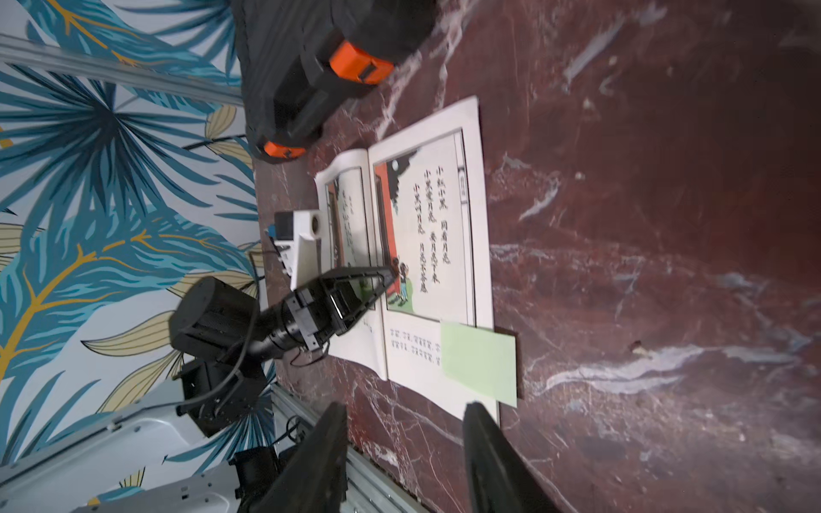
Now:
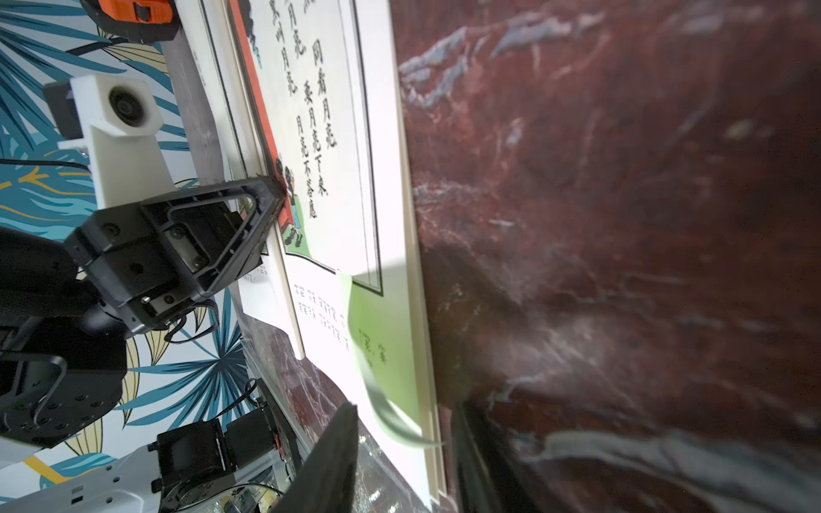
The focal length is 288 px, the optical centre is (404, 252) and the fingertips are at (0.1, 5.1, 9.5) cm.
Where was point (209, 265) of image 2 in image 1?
[350, 314]
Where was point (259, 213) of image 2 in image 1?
[383, 287]
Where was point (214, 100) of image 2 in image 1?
[357, 221]
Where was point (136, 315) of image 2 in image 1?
[316, 341]
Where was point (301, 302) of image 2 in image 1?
[395, 340]
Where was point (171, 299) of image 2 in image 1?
[326, 334]
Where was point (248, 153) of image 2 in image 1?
[372, 251]
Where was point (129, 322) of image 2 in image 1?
[310, 345]
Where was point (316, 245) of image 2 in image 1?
[420, 306]
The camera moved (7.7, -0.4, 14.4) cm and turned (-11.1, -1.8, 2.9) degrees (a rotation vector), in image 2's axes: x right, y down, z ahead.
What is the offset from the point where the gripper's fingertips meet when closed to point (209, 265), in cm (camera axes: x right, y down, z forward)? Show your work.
Same point in image 1: (350, 314)
Lens distortion: small
Without the rotation = (350, 314) rotated by (11.1, 1.8, -2.9) degrees = (362, 259)
Parallax in x = 362 - 209 = 153 px
Pixels from centre = 362 - 404 = -42 px
Depth = (focal length · move right - pixels from centre · move ahead) / parallax = (288 · 7.7 - (-42) · 14.4) / 153 = (2217.6 - (-604.8)) / 153 = 2822.4 / 153 = 18.4 cm
Right of the camera = (x - centre x) · depth / focal length = (209 - 404) · 18.4 / 288 = -12.5 cm
Down from the camera = (y - centre y) · depth / focal length = (265 - 252) · 18.4 / 288 = 0.8 cm
From the fingertips = (right, down, depth) - fingertips = (-12.5, 0.8, 18.4) - (0.1, 5.1, 9.5) = (-12.6, -4.3, 8.9) cm
Between the fingers? no
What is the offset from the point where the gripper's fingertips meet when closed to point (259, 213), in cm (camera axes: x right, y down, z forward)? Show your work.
Same point in image 1: (383, 287)
Lens distortion: small
Without the rotation = (383, 287) rotated by (11.1, 1.8, -2.9) degrees = (393, 232)
Parallax in x = 393 - 259 = 134 px
Pixels from centre = 393 - 404 = -11 px
Depth = (focal length · move right - pixels from centre · move ahead) / parallax = (288 · 7.7 - (-11) · 14.4) / 134 = (2217.6 - (-158.4)) / 134 = 2376 / 134 = 17.7 cm
Right of the camera ≈ -8.8 cm
Down from the camera ≈ -2.2 cm
From the fingertips = (right, down, depth) - fingertips = (-8.8, -2.2, 17.7) - (0.1, 5.1, 9.5) = (-8.9, -7.3, 8.2) cm
Between the fingers? no
